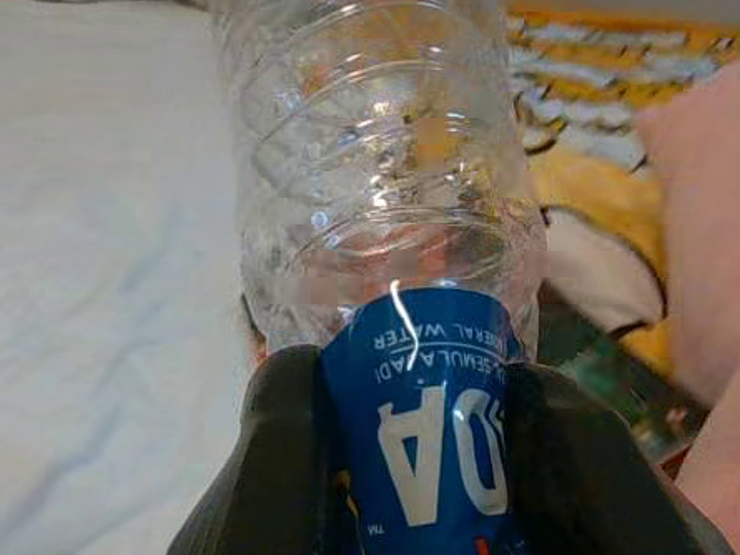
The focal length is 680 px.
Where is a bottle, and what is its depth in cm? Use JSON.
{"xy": [391, 221], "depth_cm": 10.7}
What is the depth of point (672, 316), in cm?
28.1
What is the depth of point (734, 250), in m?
0.238
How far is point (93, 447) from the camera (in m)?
0.274
